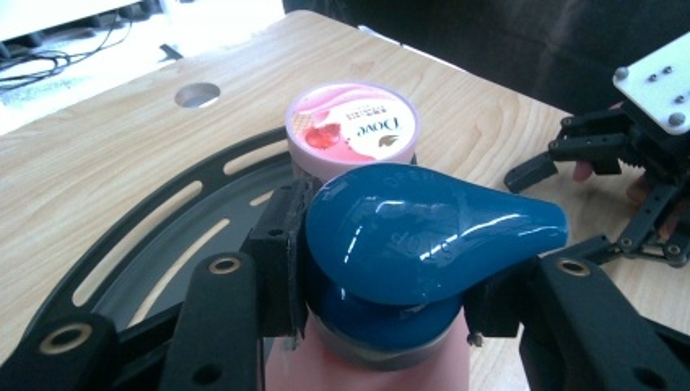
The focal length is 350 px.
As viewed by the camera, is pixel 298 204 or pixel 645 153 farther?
pixel 645 153

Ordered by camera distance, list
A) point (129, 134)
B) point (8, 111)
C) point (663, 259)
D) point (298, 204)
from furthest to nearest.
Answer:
point (8, 111) → point (129, 134) → point (663, 259) → point (298, 204)

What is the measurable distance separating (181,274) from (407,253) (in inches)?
8.76

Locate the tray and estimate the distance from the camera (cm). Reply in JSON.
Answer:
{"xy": [153, 237], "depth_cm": 26.4}

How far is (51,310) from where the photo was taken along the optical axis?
197mm

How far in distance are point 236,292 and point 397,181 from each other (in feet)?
0.142

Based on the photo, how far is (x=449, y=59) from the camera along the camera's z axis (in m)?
1.320

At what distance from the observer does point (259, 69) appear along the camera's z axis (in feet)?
1.424

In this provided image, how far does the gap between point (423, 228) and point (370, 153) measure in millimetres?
160

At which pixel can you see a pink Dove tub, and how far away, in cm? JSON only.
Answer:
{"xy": [350, 127], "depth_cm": 24.7}

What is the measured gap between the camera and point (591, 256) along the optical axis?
0.229 m

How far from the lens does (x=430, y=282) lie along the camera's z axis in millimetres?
72

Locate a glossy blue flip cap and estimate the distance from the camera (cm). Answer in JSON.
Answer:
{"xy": [423, 233], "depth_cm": 7.5}

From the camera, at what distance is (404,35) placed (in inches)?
54.91

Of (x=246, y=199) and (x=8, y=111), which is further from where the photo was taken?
(x=8, y=111)

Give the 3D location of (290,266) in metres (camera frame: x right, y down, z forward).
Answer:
(-0.012, 0.015, 0.077)

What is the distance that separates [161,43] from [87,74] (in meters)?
0.367

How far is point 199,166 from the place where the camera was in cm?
26.7

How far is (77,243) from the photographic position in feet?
0.872

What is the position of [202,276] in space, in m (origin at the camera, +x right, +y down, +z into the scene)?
(-0.028, 0.016, 0.068)
